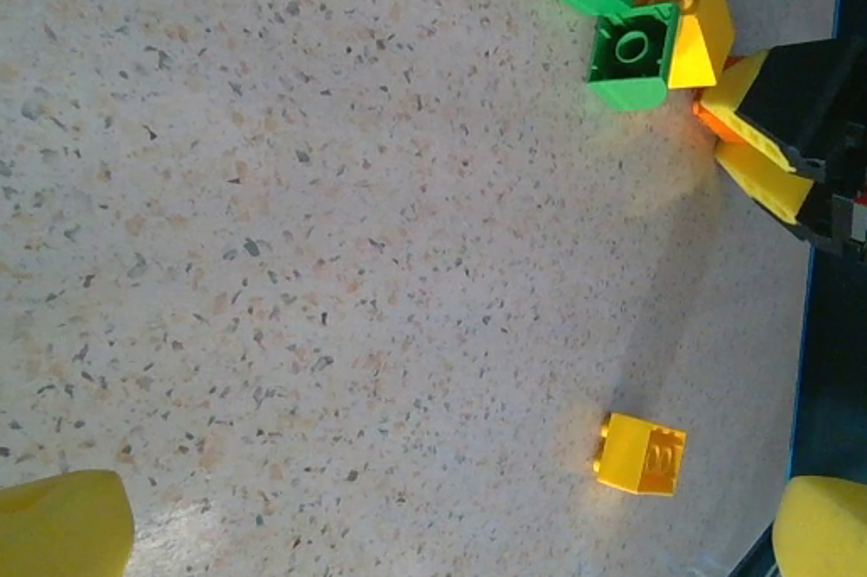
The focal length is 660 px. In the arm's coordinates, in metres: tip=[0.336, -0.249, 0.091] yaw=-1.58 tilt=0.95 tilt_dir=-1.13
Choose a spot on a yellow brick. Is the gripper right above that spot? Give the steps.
Yellow brick: pixel (700, 19)
Spot straight below the gripper: (171, 398)
Gap right in the image ≈ 0.209 m
Gap up in the image ≈ 0.115 m
Image right, in the arm's axes = (cos(yaw), sin(yaw)) = (cos(-1.58), sin(-1.58)) = (-0.009, -1.000)
Image up, in the arm's axes = (-sin(yaw), cos(yaw)) = (1.000, -0.009)
Move = gap right · image right + gap up · image up = 0.209 · (-0.009, -1.000) + 0.115 · (1.000, -0.009) = (0.113, -0.210) m
Target = tip + move = (0.336, -0.249) + (0.113, -0.210) = (0.449, -0.459) m
Length of the move = √(0.113² + (-0.210)²) = 0.238 m
Lined up (within 0.02 m)? 0.238 ≥ 0.02, so no
